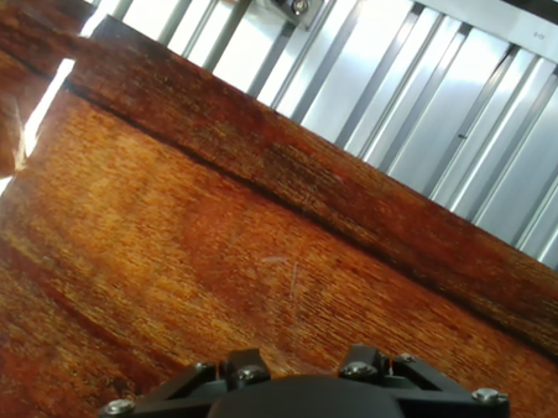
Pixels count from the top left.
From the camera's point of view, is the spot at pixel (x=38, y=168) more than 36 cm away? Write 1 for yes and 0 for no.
1

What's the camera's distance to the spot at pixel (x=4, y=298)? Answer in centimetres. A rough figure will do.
47

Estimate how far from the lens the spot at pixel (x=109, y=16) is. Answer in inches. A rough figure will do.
18

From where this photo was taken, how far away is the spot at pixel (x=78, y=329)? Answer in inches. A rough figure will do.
18

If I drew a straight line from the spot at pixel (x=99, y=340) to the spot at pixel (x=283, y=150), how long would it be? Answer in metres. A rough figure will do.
0.21

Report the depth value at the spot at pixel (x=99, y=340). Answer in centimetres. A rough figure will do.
46

